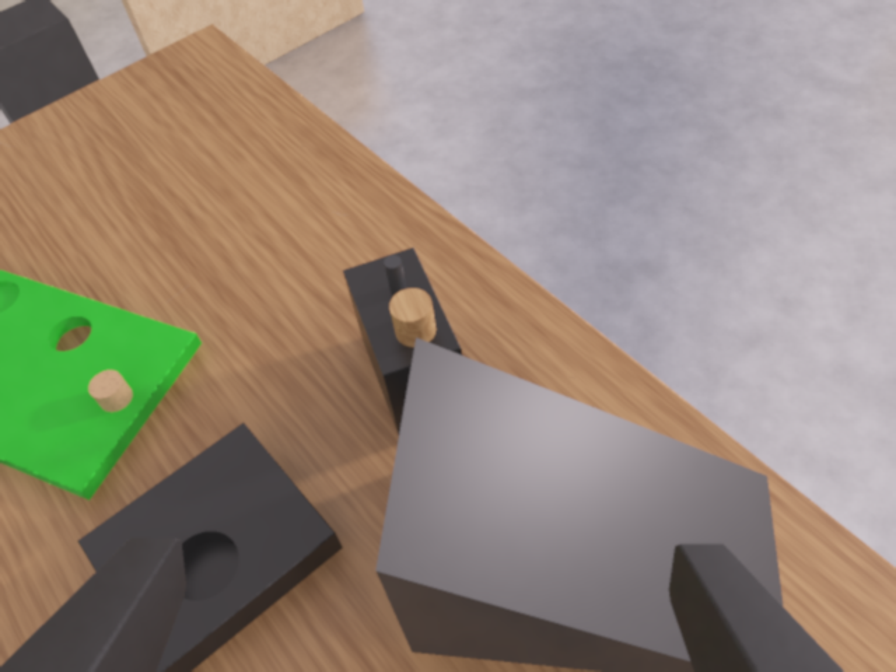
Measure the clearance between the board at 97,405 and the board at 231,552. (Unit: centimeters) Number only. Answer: 2.9
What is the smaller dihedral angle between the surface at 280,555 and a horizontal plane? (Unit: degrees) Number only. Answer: 0
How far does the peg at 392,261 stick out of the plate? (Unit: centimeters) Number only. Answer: 2.1
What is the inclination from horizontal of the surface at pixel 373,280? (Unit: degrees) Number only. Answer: 0
